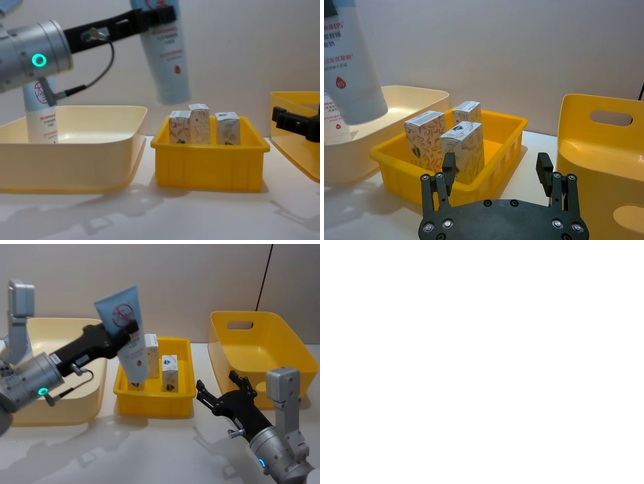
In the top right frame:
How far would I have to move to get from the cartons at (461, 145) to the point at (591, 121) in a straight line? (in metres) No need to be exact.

~0.32 m

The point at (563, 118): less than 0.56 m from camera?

yes

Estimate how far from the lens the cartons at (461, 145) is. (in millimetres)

~253 mm

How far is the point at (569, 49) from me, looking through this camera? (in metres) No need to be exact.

~0.42 m

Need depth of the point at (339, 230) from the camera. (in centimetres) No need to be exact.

~25 cm

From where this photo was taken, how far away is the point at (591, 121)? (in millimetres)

~430 mm

